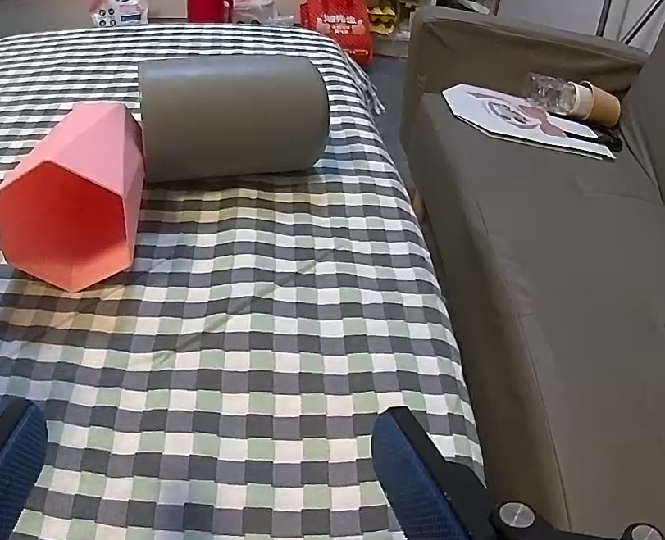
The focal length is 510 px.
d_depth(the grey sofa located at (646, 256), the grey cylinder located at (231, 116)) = 439 millimeters
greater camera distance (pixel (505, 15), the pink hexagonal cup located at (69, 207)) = Pixel (505, 15)
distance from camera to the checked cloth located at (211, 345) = 205 millimeters
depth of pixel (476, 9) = 1948 millimeters
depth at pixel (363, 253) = 263 millimeters
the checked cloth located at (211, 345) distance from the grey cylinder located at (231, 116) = 120 millimeters
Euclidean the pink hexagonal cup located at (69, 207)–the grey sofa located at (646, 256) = 792 millimeters
